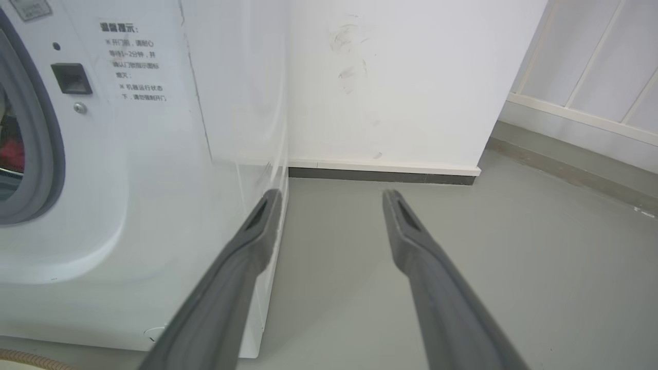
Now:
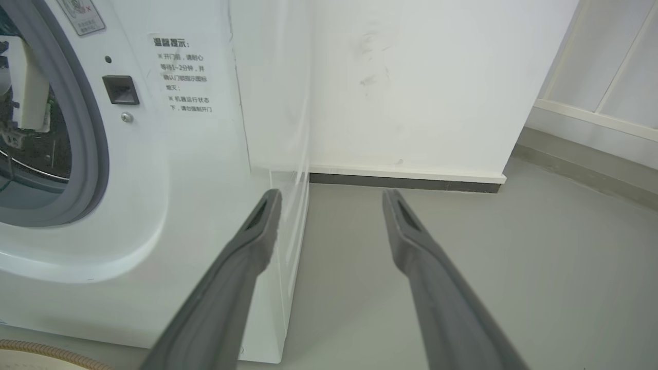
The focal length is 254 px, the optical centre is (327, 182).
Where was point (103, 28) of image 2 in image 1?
[48, 12]
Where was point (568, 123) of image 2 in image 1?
[540, 117]
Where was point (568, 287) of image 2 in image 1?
[537, 274]
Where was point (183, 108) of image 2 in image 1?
[135, 96]
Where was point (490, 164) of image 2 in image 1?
[465, 157]
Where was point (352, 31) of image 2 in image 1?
[329, 23]
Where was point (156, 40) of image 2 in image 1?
[103, 25]
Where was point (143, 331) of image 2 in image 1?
[112, 330]
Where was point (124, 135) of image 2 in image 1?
[77, 127]
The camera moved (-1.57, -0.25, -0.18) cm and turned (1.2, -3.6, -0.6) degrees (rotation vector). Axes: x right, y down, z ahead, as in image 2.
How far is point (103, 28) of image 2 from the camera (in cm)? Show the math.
Same point in image 1: (48, 12)
Lens distortion: too large to triangulate
Depth by eye: about 17.1 cm
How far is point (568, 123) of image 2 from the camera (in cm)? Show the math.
Same point in image 1: (540, 117)
Lens distortion: too large to triangulate
Depth by eye: about 113.9 cm
